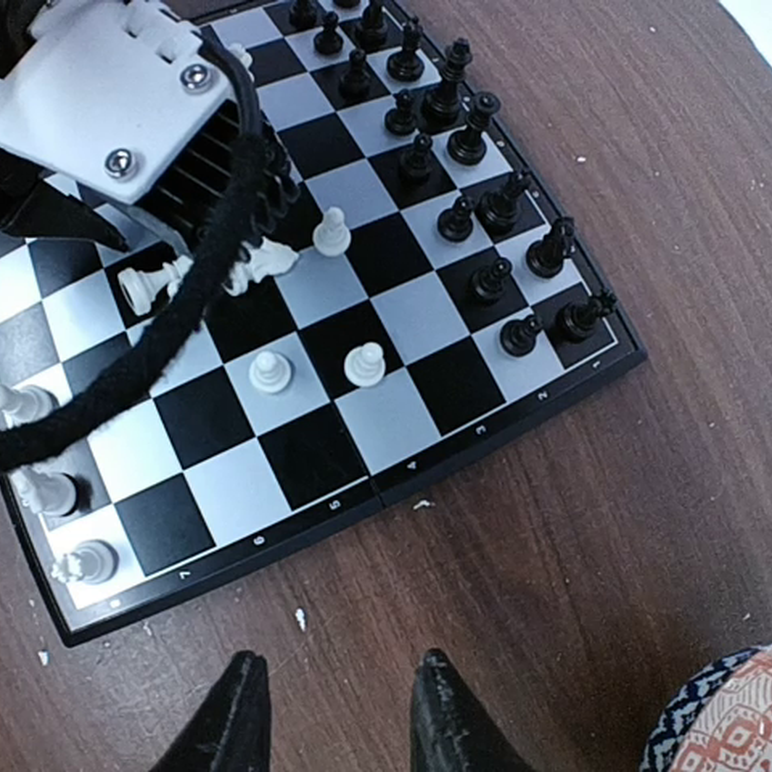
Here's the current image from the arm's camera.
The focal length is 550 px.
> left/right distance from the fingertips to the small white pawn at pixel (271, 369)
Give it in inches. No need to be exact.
left by 1in
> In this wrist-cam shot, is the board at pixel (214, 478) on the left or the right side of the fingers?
left
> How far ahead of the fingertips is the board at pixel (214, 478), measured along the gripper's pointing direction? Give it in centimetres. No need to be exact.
11cm
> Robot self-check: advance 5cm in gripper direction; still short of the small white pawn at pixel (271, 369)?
yes
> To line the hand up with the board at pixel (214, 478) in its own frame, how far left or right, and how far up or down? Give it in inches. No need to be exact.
left by 2in, down by 1in
